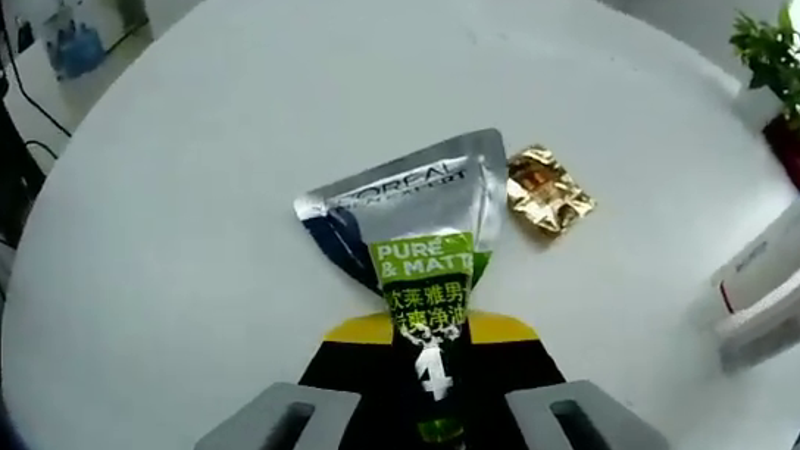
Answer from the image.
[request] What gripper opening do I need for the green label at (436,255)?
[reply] 1.4 centimeters.
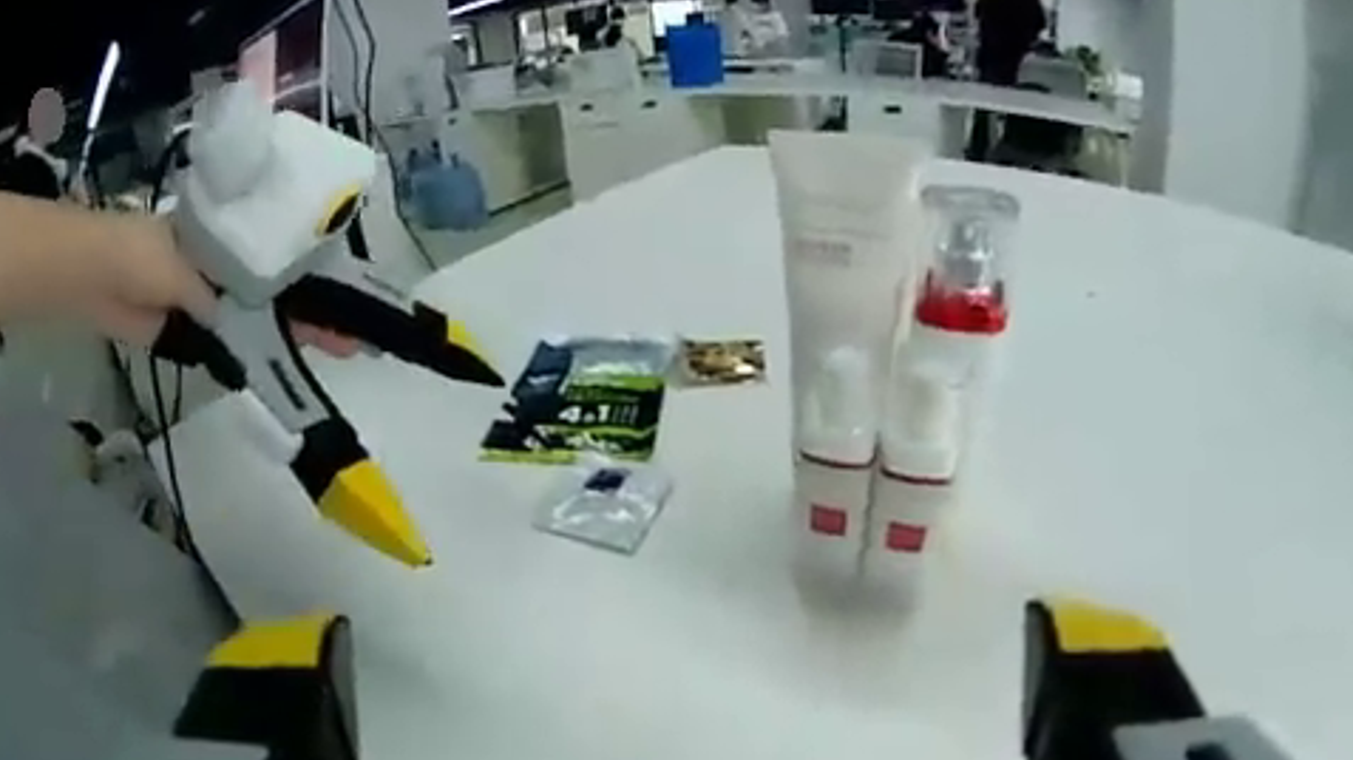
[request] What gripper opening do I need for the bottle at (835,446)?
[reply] 2.9 centimeters.
